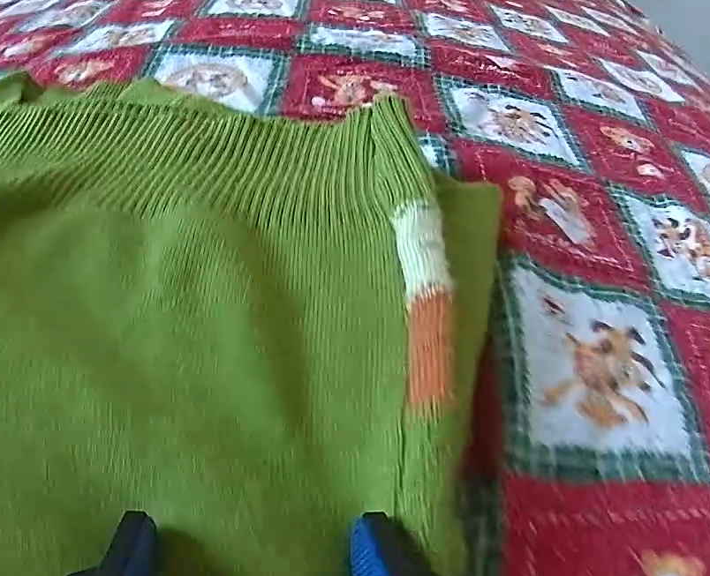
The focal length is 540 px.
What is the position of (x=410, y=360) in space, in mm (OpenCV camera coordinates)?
(15, 19, 142)

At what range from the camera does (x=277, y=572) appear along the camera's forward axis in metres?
0.100

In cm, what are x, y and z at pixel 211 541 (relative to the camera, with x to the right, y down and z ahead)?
(-2.9, 5.3, 10.3)

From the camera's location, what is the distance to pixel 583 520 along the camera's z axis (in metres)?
0.130

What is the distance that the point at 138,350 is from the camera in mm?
139

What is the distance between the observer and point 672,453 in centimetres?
15.5

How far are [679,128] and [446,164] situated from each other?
0.903 ft

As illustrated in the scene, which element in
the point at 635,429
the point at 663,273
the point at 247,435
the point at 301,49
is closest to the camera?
the point at 247,435

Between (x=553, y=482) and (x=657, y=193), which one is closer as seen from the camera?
(x=553, y=482)

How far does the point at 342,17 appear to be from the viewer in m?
0.430

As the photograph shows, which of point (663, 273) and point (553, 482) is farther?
point (663, 273)

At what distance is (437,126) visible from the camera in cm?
28.9

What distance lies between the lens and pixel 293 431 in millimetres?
128

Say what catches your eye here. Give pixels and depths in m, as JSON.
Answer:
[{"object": "green knitted sweater", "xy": [36, 329], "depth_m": 0.138}, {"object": "quilted bed", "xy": [689, 399], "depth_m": 0.176}]

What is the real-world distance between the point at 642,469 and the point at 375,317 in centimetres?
9.7

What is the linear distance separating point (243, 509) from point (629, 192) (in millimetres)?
276

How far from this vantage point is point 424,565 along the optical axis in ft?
0.290

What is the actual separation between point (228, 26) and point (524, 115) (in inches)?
9.03
